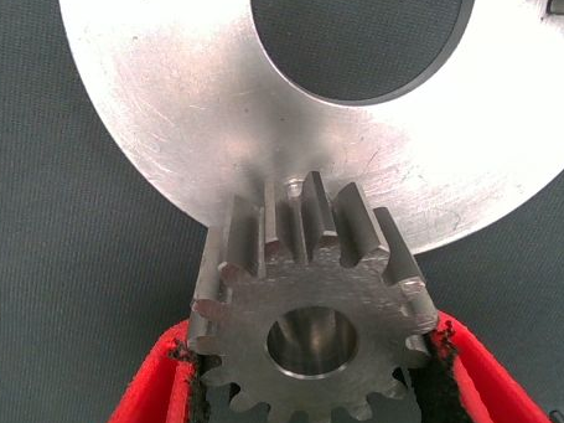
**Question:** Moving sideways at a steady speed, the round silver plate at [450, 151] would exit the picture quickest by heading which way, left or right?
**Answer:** Right.

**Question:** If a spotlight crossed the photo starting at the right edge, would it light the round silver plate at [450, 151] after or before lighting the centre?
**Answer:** Before.

